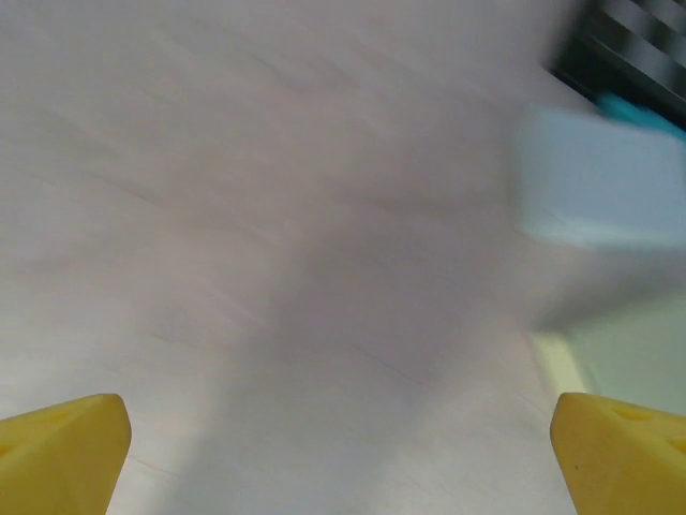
For alignment with the blue box at pixel (600, 182), would you move the gripper left or right?
=> right
In the left-right direction, how far is the green box at pixel (632, 355) from the fingers? Report lengths in centimetres. No need to be exact. Digits only. Positive means left.
=> -26
Would a 50 cm advance of the TCP along its approach vector fall short of the blue box at pixel (600, 182)? True or false?
=> False.
Looking down the gripper's axis, how far ahead of the tips is the green box at pixel (632, 355)? Report lengths in centimetres. No need to be exact. Digits only.
=> 22
